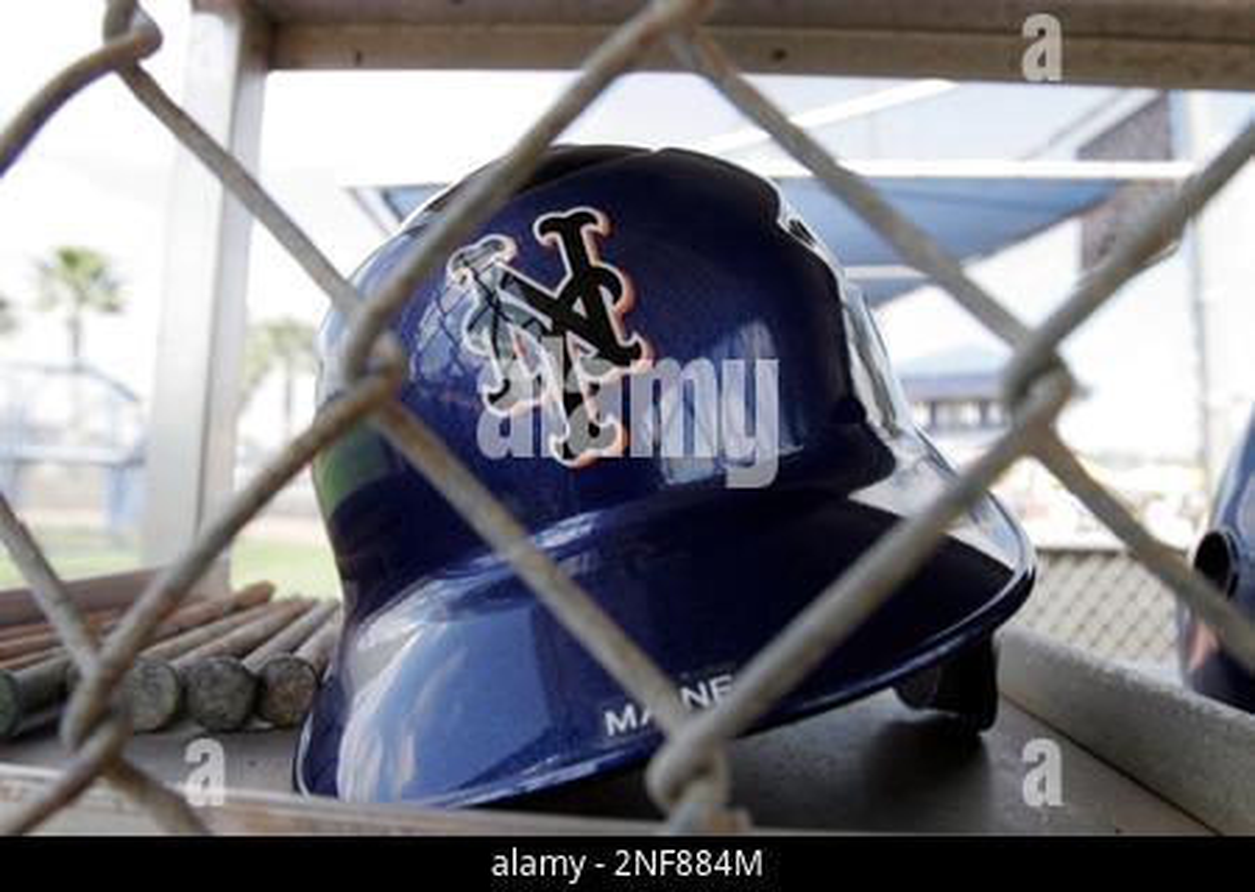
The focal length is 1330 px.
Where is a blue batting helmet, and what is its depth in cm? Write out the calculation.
Pixel: (631, 483)
Edges: (297, 762), (871, 327)
Size in pixels = sqrt((871 - 297)^2 + (762 - 327)^2) = 720 px
True size: about 21.7 cm
Distance from the camera = focal length * true size / size in pixels = 1330 * 21.7 / 720 = 40.1 cm
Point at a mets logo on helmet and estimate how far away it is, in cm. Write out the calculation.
Pixel: (553, 333)
Edges: (534, 224), (589, 461)
Size in pixels = sqrt((589 - 534)^2 + (461 - 224)^2) = 243 px
True size: about 7.3 cm
Distance from the camera = focal length * true size / size in pixels = 1330 * 7.3 / 243 = 40.0 cm
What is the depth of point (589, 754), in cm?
33.7
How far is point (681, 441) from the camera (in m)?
0.397
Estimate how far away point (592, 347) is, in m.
0.395
